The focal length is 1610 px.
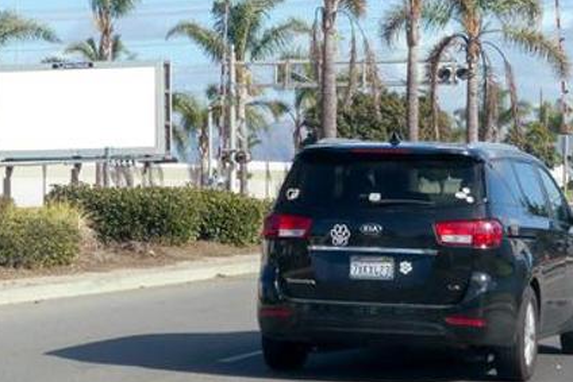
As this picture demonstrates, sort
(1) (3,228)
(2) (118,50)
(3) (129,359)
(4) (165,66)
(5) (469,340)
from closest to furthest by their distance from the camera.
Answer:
(5) (469,340)
(3) (129,359)
(1) (3,228)
(4) (165,66)
(2) (118,50)

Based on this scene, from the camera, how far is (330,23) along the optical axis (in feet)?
123

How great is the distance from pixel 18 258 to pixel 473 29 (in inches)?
929

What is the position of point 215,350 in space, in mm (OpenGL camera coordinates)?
(-672, -1510, -15204)

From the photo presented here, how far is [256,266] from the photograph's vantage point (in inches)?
1099

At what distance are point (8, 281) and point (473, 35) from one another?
2509cm

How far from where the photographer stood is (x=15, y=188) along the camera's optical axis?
222ft

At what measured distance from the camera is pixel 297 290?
12463 mm

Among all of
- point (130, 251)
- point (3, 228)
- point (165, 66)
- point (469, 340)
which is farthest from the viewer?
point (165, 66)

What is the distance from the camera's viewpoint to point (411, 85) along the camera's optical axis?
1554 inches

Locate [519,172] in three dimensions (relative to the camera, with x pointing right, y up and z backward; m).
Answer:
(1.97, 0.16, -13.52)

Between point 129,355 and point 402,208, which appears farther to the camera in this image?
point 129,355

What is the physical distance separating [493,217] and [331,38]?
24.9 meters

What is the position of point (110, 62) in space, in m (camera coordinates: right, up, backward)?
(-4.34, 3.16, -39.79)

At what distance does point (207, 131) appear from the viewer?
7777 centimetres

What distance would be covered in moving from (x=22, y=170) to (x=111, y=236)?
4188cm

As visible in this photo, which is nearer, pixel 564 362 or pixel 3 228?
pixel 564 362

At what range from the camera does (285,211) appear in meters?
12.6

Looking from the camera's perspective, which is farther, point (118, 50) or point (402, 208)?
point (118, 50)

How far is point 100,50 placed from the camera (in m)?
52.5

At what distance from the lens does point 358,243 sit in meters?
12.3

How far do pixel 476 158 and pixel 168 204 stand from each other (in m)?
17.1

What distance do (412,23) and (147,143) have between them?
280 inches
